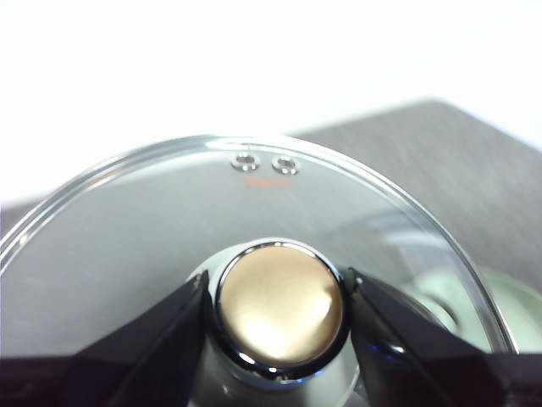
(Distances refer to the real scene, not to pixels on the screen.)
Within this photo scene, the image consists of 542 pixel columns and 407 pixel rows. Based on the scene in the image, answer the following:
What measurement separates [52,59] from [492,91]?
3.260 feet

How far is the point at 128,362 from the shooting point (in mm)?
77

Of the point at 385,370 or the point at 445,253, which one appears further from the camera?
the point at 445,253

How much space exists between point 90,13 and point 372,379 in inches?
25.00

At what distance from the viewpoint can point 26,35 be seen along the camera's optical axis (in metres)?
0.547

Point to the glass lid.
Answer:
(169, 220)

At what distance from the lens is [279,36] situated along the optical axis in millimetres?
710

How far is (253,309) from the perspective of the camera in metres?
0.110

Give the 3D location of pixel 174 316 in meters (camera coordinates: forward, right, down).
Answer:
(0.098, -0.026, 0.029)

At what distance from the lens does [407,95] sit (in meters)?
0.936

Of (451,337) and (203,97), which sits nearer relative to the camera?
(451,337)

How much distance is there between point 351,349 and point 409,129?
0.820 meters

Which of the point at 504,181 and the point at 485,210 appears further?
the point at 504,181

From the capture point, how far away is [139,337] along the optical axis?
86 mm

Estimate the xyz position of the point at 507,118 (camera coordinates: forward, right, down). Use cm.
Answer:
(103.8, 61.8, -23.0)

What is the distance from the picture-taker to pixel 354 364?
0.443 ft

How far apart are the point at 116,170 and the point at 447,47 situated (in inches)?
34.93

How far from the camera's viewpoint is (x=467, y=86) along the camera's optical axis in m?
0.983
